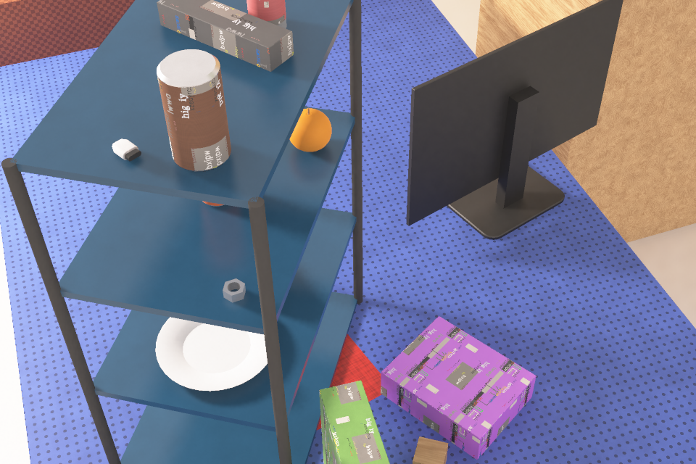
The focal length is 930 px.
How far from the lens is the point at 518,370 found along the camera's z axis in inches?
61.81

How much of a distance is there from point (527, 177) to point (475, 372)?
579mm

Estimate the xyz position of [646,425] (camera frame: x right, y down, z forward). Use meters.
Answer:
(0.498, 0.324, 1.562)

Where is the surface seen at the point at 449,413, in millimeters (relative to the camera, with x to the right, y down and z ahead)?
(163, 293, 1510)

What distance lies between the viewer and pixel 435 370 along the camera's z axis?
1572 mm

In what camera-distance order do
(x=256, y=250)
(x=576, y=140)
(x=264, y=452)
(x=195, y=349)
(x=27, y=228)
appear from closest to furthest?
(x=256, y=250)
(x=27, y=228)
(x=195, y=349)
(x=264, y=452)
(x=576, y=140)

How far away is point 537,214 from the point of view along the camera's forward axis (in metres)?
1.92

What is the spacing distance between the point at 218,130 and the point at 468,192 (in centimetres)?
93.7

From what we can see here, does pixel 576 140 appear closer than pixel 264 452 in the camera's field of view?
No

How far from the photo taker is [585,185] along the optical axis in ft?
8.73

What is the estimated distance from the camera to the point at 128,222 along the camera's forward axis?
4.240ft

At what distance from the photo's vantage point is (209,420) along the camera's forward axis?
1568mm

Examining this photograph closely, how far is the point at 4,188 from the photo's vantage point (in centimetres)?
201.4

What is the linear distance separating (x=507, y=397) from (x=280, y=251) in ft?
1.68

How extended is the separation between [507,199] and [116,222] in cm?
90.3

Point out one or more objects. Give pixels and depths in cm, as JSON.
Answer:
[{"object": "box", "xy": [228, 30], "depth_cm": 117.6}, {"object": "plate", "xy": [209, 354], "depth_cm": 139.2}]

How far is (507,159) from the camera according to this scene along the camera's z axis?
1.85 metres

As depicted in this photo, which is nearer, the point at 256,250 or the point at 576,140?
the point at 256,250
